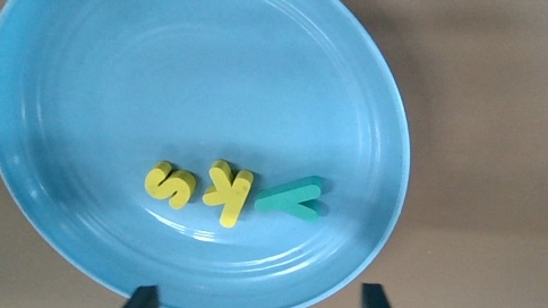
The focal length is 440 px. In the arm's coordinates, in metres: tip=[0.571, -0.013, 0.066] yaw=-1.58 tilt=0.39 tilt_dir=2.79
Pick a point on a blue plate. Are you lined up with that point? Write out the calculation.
Blue plate: pixel (150, 50)
Where the gripper would land: (285, 201)
Error right in the image ≈ -0.064 m
Error up in the image ≈ 0.075 m
Image right, in the arm's axes = (cos(yaw), sin(yaw)) = (cos(-1.58), sin(-1.58)) = (-0.009, -1.000)
Image up, in the arm's axes = (-sin(yaw), cos(yaw)) = (1.000, -0.009)
Move = error right × image right + error up × image up = -0.064 × (-0.009, -1.000) + 0.075 × (1.000, -0.009) = (0.076, 0.063) m
Goal = tip + move = (0.571, -0.013) + (0.076, 0.063) = (0.647, 0.050) m
Distance to move = √(0.076² + 0.063²) = 0.099 m
Lined up (within 0.02 m)? 0.099 ≥ 0.02, so no
